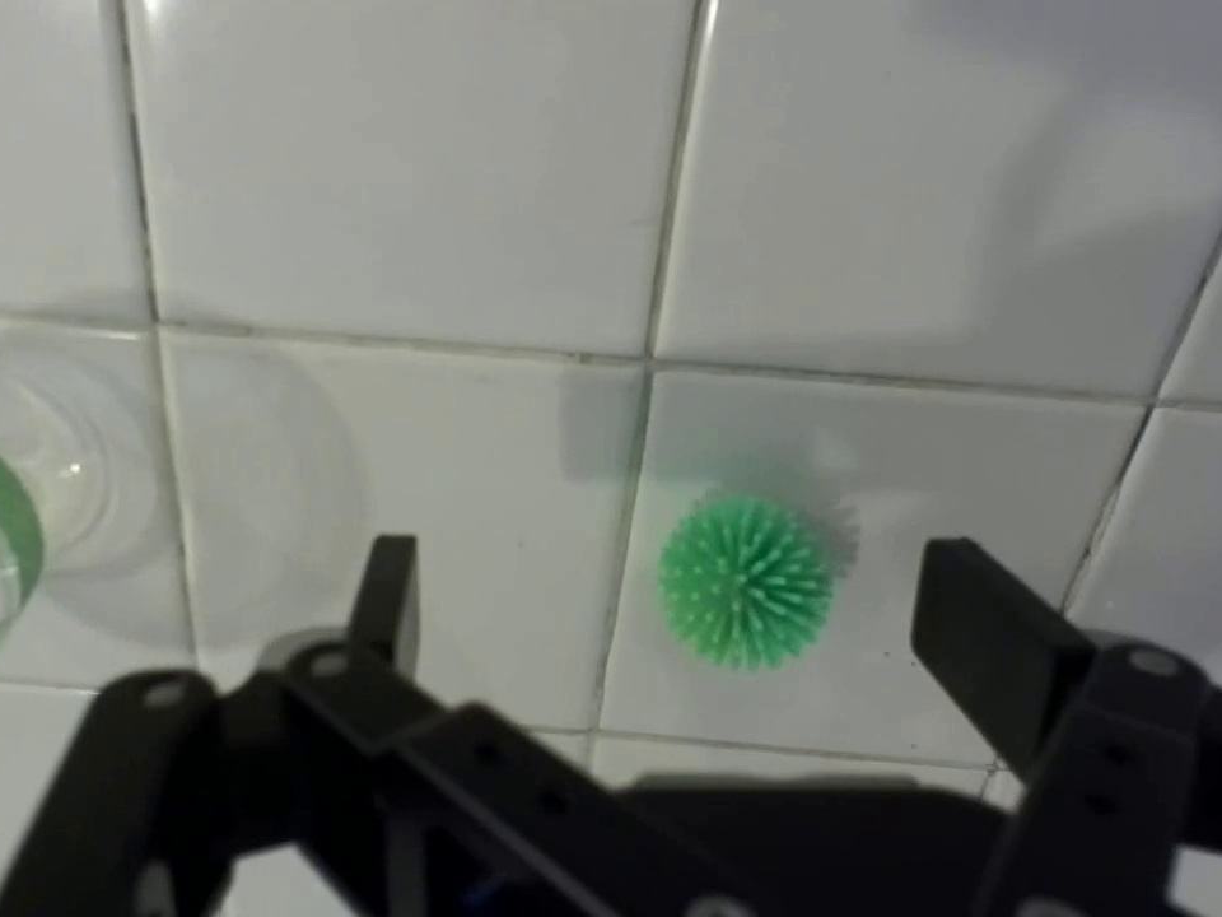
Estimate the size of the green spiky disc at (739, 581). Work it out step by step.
Actual size: about 4.0 cm
Edges: (660, 559), (827, 607)
Apparent size = sqrt((827 - 660)^2 + (607 - 559)^2) = 174 px
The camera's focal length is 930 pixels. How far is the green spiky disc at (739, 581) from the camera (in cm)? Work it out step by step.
Depth = focal length * actual size / apparent size = 930 * 4.0 / 174 = 21.4 cm
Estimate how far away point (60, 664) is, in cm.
26.3
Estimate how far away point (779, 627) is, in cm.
21.7
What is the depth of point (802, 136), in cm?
18.5
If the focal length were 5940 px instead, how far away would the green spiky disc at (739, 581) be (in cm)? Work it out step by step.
Depth = focal length * actual size / apparent size = 5940 * 4.0 / 174 = 136.6 cm
